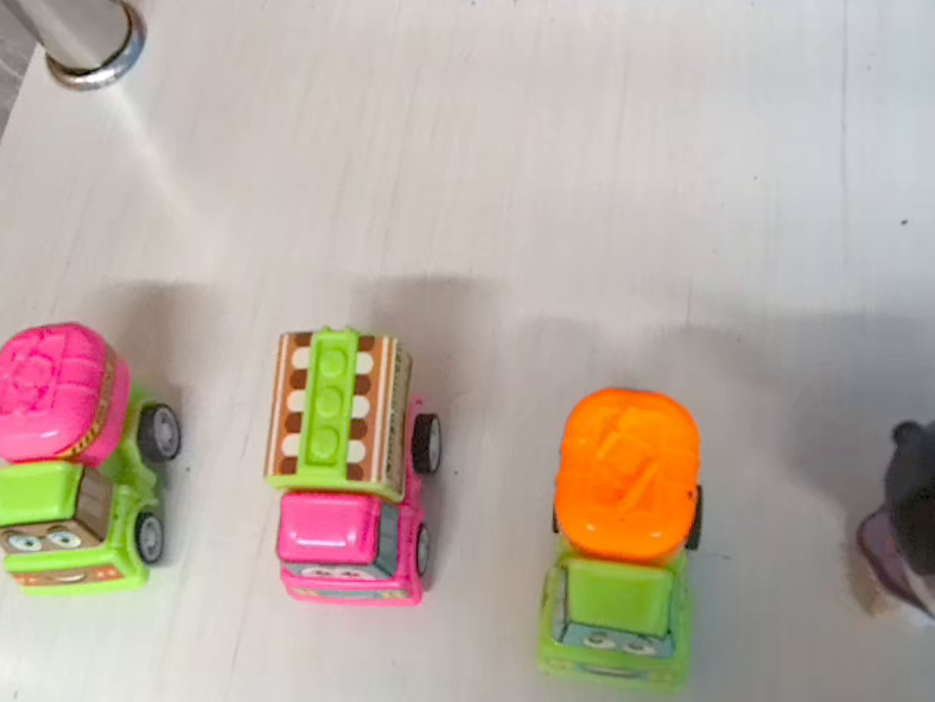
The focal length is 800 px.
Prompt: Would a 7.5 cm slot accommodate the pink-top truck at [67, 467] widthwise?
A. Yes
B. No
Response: A. Yes

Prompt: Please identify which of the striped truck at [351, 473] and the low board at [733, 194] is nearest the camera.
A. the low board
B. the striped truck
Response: B. the striped truck

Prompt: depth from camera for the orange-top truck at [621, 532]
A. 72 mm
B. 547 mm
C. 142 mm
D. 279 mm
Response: C. 142 mm

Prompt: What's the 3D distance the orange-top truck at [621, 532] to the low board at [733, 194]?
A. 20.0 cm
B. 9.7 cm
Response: B. 9.7 cm

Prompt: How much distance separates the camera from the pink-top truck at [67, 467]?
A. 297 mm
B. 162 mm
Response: B. 162 mm

